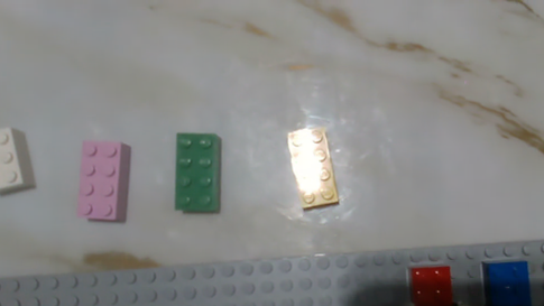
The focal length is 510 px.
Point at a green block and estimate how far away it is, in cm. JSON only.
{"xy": [197, 145], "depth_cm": 21.2}
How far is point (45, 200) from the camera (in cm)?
21.6
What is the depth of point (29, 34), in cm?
22.0
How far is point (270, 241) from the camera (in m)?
0.22
